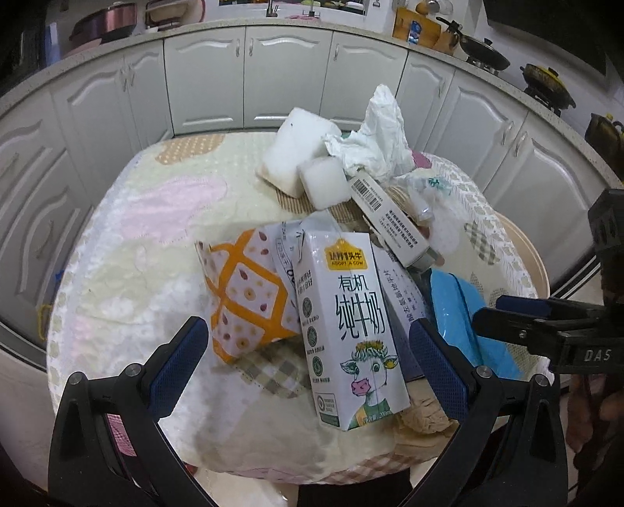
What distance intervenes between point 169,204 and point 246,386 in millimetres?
203

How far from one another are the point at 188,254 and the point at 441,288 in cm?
21.5

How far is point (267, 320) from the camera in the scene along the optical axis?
5.60 inches

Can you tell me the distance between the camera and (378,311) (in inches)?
5.26

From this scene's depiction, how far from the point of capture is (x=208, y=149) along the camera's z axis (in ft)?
0.974

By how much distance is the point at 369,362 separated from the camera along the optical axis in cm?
11.6

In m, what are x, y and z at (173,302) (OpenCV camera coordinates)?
(-0.109, 0.037, 0.168)

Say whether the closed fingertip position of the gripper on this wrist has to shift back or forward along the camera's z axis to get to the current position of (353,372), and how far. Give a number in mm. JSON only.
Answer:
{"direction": "back", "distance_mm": 20}

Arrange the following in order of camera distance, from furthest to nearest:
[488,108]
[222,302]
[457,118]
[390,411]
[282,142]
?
[457,118], [488,108], [282,142], [222,302], [390,411]

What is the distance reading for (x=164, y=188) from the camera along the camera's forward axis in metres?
0.244

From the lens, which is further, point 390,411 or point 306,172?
point 306,172

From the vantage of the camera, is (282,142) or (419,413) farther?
(282,142)

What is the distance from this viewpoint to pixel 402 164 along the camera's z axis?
9.37 inches

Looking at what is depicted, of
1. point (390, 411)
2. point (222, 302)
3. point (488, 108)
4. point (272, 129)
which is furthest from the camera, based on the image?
point (272, 129)

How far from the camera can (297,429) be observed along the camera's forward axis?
12.7cm

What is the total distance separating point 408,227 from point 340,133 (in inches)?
4.45

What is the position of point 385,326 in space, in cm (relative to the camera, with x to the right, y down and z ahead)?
(4.3, 4.0, 13.0)

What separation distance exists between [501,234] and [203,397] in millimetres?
406

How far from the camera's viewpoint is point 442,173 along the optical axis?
1.107 ft

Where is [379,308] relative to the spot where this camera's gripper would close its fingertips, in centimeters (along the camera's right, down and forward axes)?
(4.1, -0.4, 0.4)

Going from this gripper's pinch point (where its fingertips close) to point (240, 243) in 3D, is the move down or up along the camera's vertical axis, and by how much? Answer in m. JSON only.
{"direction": "up", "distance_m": 0.043}

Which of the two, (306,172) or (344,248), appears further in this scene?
(306,172)

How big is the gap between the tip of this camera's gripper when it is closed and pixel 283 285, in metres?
0.035

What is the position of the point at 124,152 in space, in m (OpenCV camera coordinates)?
(-0.730, -0.410, 0.673)

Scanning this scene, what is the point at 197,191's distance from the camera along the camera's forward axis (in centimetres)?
24.5

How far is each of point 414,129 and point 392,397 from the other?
1368 millimetres

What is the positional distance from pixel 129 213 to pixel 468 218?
43.6cm
